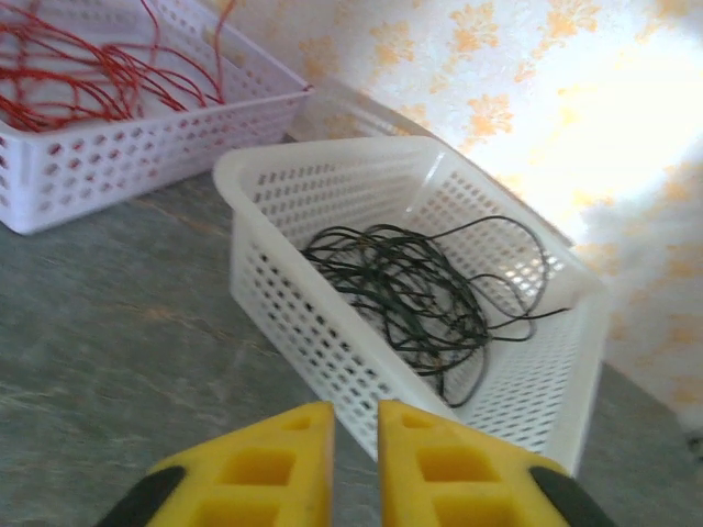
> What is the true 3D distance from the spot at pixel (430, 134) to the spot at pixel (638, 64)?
223mm.
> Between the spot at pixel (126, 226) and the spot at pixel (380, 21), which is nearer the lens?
The spot at pixel (126, 226).
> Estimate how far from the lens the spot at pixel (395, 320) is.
393mm.
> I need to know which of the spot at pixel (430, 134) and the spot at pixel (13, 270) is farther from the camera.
The spot at pixel (430, 134).
